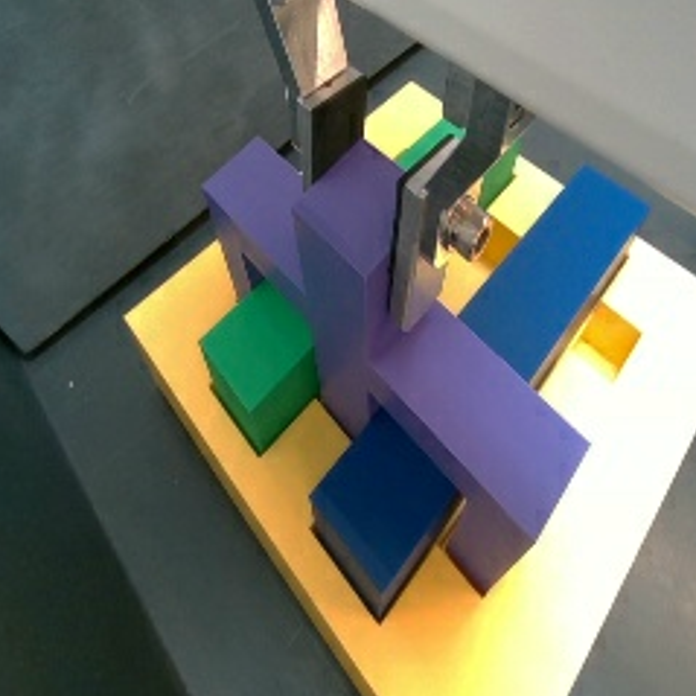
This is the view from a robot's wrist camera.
Which object, the surface at <348, 307> or the surface at <138, 100>, has more distance to the camera? -> The surface at <138, 100>
How far away does the surface at <112, 653> sit from the point where this was shot? No need to be exact. -> Approximately 7 inches
What is the depth value of the surface at <321, 88>? No need to be exact. -> Approximately 5 inches
please estimate depth for the surface at <251, 62>
No need to be exact. -> Approximately 14 inches
Measure the straight-line distance from the surface at <348, 307> to the surface at <112, 653>. No need to be exact. -> Approximately 6 inches
